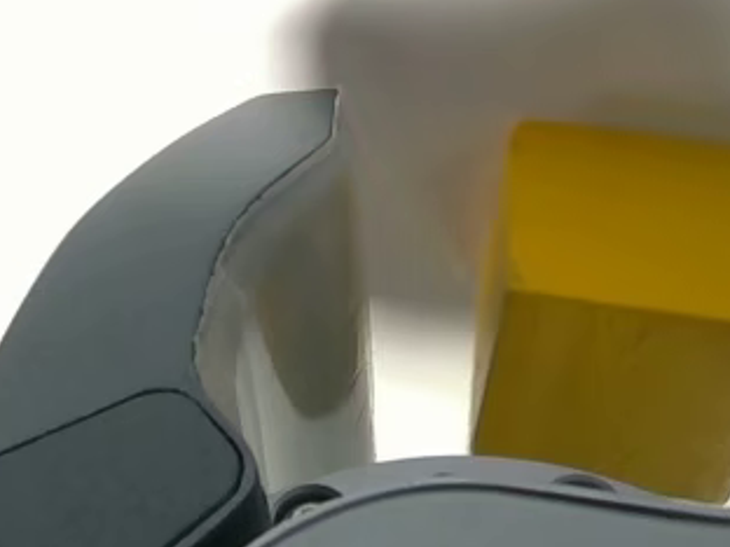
- How far back from the lens is pixel [8, 300]?
- Its depth is about 0.199 m.
- Tell me how far into the scene pixel [190, 447] sits, measured from the camera.
- It's about 0.072 m away.
- What's the length of the vector from pixel [689, 24] to pixel [595, 136]?
- It's about 0.022 m.
- Tell me the distance from the viewpoint to pixel [120, 40].
- Depth: 0.148 m.
- Does pixel [193, 92] or pixel [689, 24] sit farther from the camera?
- Pixel [193, 92] sits farther back.
- I'm wondering how far pixel [8, 300] is from pixel [590, 85].
- I'd say 0.132 m.
